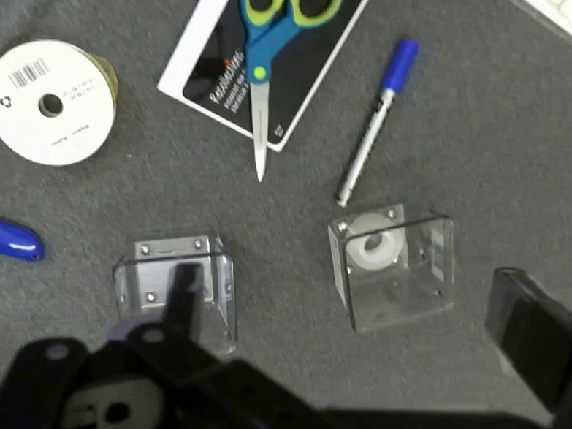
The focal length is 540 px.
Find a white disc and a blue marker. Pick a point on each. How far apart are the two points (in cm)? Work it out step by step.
White disc: pixel (49, 92), depth ≈ 43.0 cm
Blue marker: pixel (406, 52), depth ≈ 46.8 cm
Offset across the image ≈ 30.1 cm
Depth offset = 46.8 - 43.0 = 3.8 cm
Straight-line distance = sqrt(offset across the image^2 + depth offset^2) = sqrt(30.1^2 + 3.8^2) = 30.3 cm
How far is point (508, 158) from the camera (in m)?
0.539
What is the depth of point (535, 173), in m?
0.550
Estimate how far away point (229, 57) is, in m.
0.445
